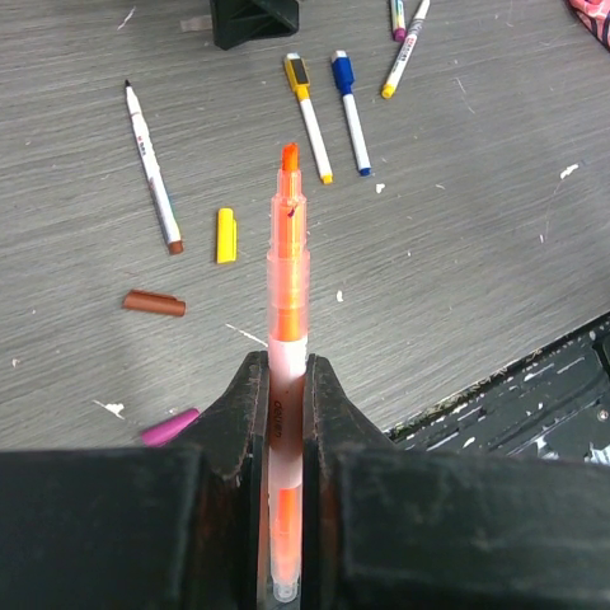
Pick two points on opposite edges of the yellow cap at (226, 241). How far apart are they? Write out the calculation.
Real span: about 4.2 cm
Endpoints: (226, 207), (226, 263)
Apparent span = 263 - 207 = 56 px
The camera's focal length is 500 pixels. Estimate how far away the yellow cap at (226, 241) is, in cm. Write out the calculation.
Distance from the camera = focal length * real span / apparent span = 500 * 4.2 / 56 = 37.5 cm
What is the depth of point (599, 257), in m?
0.52
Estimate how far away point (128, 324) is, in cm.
34.5
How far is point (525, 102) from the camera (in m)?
0.51
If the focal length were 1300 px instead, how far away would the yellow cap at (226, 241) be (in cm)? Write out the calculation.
Distance from the camera = focal length * real span / apparent span = 1300 * 4.2 / 56 = 97.5 cm
